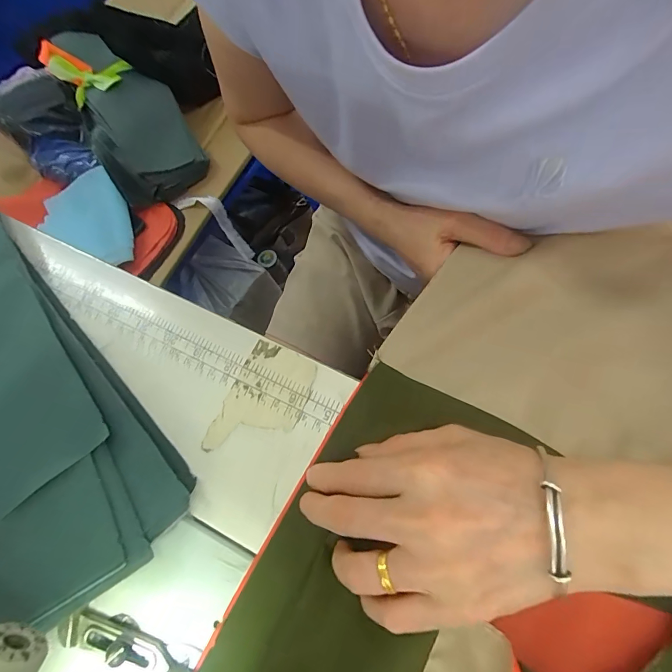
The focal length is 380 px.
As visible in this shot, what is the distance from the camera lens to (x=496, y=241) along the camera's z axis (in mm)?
288

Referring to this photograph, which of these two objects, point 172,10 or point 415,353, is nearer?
point 415,353

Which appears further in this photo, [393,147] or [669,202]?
[393,147]

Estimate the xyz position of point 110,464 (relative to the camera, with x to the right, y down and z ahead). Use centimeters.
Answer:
(-13.8, 7.9, 23.3)

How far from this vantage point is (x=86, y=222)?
531 millimetres

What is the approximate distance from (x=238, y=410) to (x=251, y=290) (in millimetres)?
583

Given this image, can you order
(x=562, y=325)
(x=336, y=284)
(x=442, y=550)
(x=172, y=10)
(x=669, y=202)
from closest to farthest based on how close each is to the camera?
(x=442, y=550)
(x=669, y=202)
(x=562, y=325)
(x=336, y=284)
(x=172, y=10)

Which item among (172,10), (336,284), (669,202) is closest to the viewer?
(669,202)

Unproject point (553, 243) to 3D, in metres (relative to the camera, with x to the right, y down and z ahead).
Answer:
(0.159, -0.068, 0.278)

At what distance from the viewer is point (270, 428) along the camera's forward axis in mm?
251

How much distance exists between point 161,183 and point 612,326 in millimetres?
602

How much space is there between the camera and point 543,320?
0.852 ft

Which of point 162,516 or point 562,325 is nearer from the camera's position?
point 162,516

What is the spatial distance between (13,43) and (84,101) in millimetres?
686

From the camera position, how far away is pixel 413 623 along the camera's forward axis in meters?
0.169

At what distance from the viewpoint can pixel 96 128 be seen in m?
0.571

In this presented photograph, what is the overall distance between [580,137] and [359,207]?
20.0cm

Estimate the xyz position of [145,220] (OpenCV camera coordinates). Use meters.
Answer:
(-0.289, -0.176, 0.579)

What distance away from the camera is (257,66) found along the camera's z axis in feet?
1.165

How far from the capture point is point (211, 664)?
20.9cm

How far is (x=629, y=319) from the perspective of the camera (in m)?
0.268

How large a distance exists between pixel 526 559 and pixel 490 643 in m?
0.058

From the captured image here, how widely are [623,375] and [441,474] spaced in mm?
167
